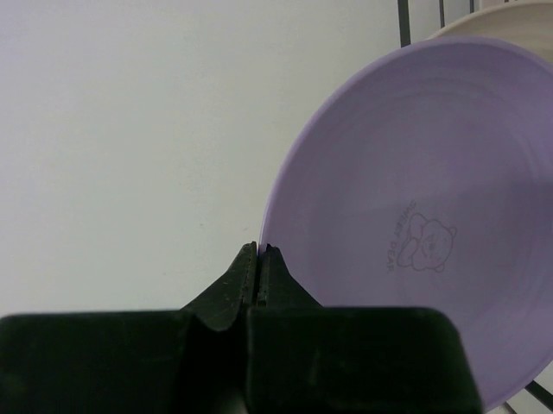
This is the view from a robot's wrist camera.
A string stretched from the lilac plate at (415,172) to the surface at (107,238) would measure 17.3 inches.
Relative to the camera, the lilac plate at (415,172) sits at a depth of 6.2 inches.
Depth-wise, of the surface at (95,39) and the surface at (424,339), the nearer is the surface at (424,339).
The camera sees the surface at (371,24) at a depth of 16.9 inches.
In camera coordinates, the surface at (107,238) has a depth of 18.5 inches.
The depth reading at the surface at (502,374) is 7.0 inches.
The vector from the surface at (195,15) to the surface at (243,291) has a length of 16.8 inches.
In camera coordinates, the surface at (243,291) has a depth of 3.5 inches.
